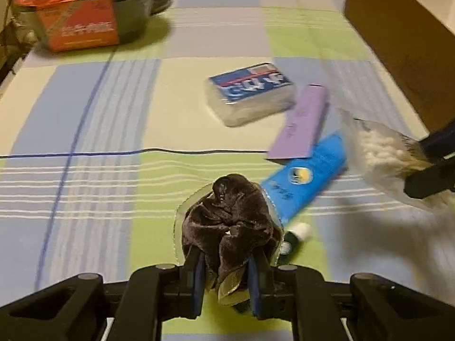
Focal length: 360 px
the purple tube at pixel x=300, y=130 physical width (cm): 4
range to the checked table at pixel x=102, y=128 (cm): 35
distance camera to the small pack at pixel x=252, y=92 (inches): 14
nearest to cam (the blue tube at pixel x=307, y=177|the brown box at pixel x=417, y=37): blue tube
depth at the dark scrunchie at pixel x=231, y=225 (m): 0.15
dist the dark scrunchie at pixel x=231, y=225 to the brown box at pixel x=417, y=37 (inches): 14
